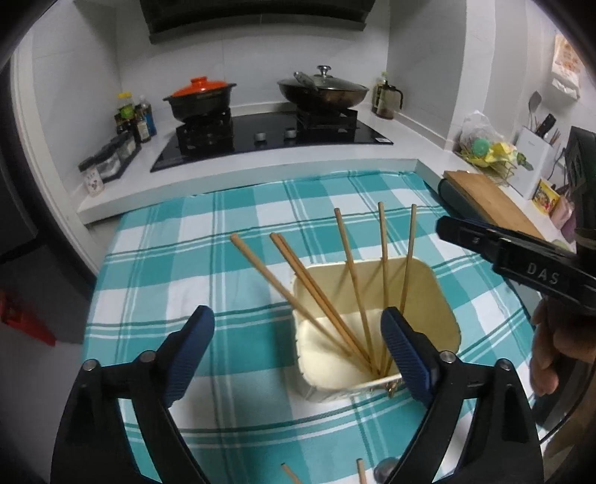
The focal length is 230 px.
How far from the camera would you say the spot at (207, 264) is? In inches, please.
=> 15.2
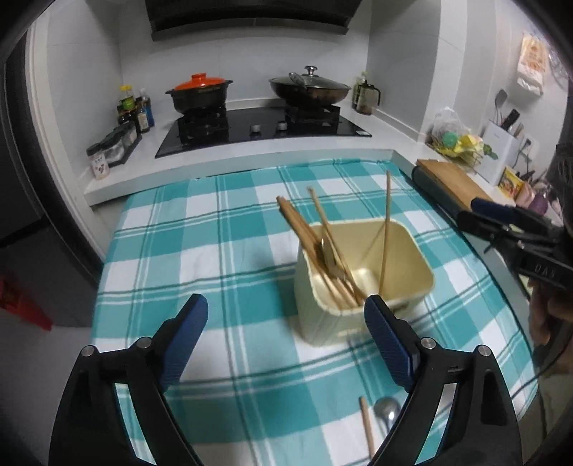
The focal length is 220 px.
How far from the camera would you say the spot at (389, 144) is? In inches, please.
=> 27.1
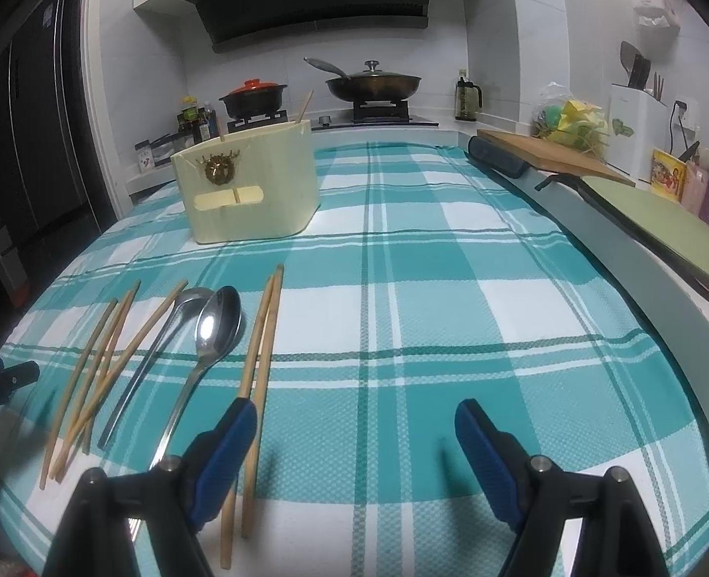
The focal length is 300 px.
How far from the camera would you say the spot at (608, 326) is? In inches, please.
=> 7.3
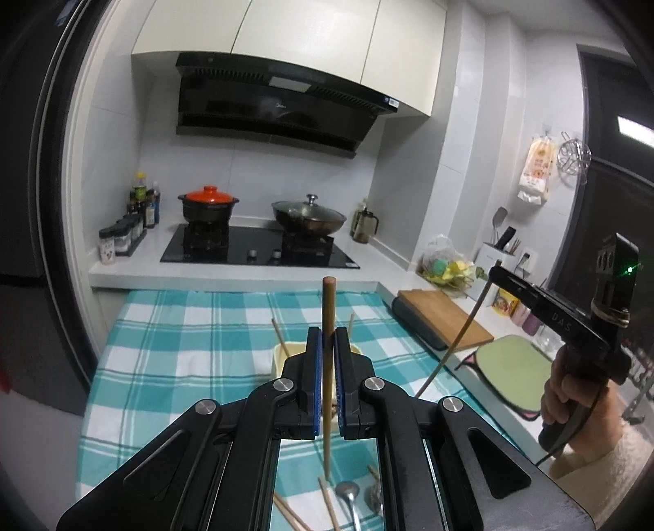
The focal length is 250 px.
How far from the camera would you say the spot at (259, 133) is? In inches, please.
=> 38.9
